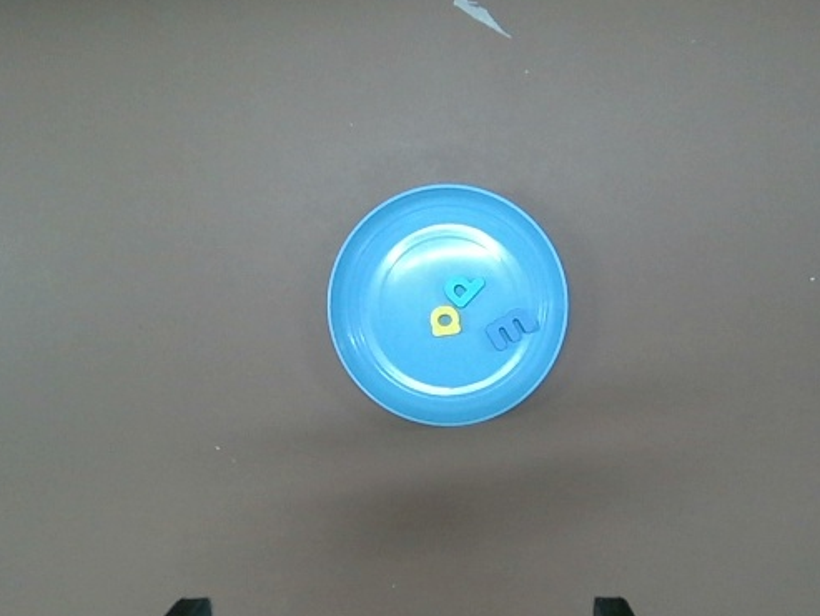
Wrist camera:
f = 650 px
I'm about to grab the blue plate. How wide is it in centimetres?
19.9 centimetres
